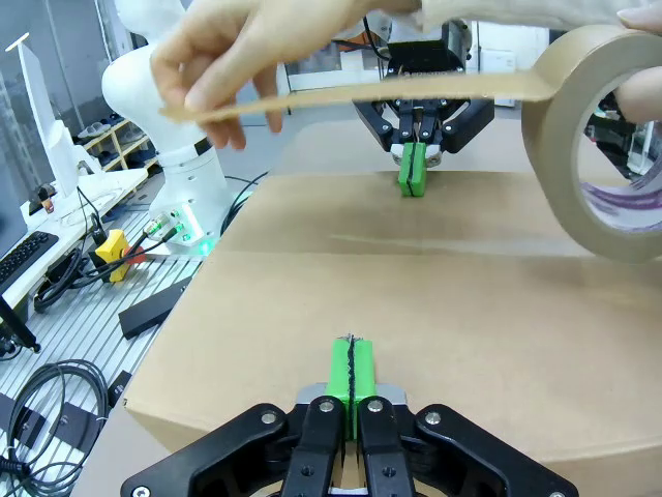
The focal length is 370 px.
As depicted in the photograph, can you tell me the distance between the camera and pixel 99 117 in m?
2.650

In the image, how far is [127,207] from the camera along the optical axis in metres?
0.929

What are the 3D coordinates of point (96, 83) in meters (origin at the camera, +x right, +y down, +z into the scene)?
(-2.031, -1.504, 2.534)

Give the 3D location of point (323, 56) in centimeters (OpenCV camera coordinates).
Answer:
(-9.8, -217.6, 366.5)

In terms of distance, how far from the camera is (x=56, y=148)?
2.017ft

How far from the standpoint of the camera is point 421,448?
0.094 meters

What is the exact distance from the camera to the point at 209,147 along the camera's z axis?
25.50 inches

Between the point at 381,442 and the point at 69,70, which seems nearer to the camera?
the point at 381,442

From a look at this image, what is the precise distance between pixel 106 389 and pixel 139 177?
677 millimetres

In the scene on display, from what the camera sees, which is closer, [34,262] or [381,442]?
[381,442]

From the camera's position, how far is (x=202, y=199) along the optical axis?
67.6 cm

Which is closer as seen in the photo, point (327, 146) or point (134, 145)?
point (327, 146)

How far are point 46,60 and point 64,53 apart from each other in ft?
0.722

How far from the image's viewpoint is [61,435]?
1.262 ft

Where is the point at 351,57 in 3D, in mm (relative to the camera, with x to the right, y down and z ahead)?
(202, -2143, 3629)

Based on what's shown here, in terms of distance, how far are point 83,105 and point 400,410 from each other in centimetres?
339.1

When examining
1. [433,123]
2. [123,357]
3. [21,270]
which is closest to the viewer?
[433,123]

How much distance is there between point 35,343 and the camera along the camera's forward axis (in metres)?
0.438

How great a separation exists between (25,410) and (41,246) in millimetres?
425

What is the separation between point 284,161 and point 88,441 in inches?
21.24

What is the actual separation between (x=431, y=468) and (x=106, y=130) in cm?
310.9

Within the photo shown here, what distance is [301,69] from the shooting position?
3799mm

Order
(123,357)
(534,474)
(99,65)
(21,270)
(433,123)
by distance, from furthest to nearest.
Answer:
1. (99,65)
2. (21,270)
3. (123,357)
4. (433,123)
5. (534,474)
